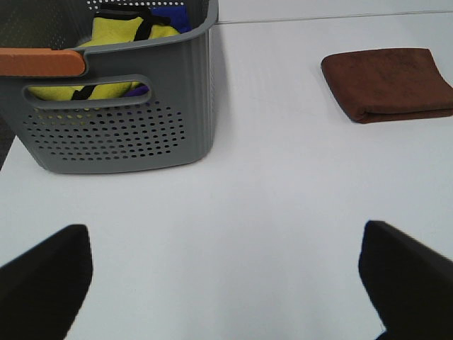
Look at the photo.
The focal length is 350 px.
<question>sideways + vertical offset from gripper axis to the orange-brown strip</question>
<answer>146 mm left; 41 mm up</answer>
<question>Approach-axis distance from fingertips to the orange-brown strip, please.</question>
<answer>196 mm</answer>
